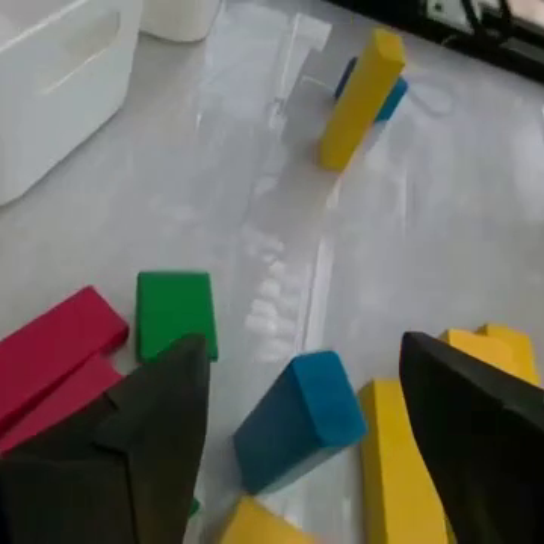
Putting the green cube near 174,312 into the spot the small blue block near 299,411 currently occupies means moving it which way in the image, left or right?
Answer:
right
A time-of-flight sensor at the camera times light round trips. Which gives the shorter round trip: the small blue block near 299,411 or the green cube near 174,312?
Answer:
the small blue block
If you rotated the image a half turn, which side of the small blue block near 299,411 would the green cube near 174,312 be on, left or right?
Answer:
right
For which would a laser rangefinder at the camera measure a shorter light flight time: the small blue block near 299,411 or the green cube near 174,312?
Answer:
the small blue block
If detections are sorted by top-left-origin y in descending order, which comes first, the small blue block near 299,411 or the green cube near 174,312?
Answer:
the small blue block
